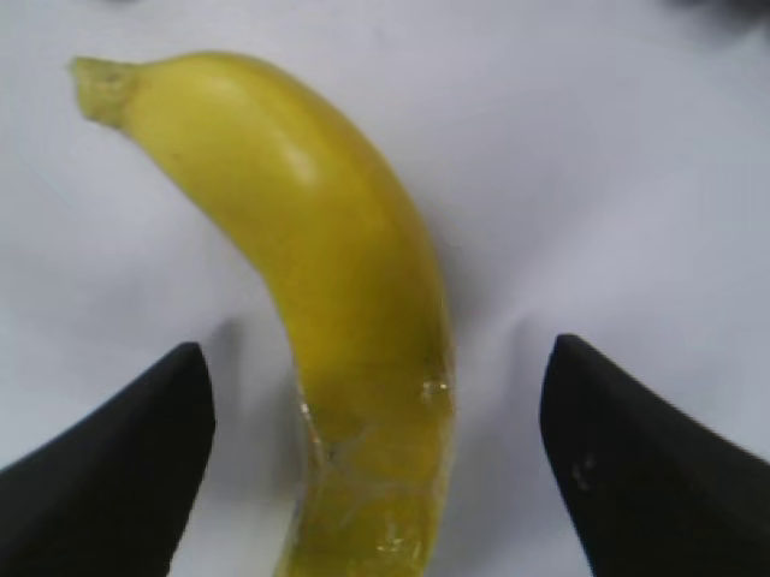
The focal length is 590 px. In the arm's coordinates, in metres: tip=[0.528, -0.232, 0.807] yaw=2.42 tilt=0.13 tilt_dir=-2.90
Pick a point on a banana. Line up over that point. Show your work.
Banana: at (326, 277)
Going straight down, the gripper lands at: (381, 390)
Offset right in the picture ≈ -0.010 m
Offset up in the picture ≈ 0.027 m
Picture right, in the arm's axes = (cos(yaw), sin(yaw)) = (cos(2.42), sin(2.42)) = (-0.751, 0.661)
Picture up, in the arm's axes = (-sin(yaw), cos(yaw)) = (-0.661, -0.751)
Move = offset right × picture right + offset up × picture up = -0.010 × (-0.751, 0.661) + 0.027 × (-0.661, -0.751) = (-0.010, -0.027) m
Goal = tip + move = (0.528, -0.232) + (-0.010, -0.027) = (0.518, -0.259) m
Length of the move = √((-0.010)² + (-0.027)²) = 0.029 m
Already lined up (within 0.02 m)? 0.029 ≥ 0.02, so no
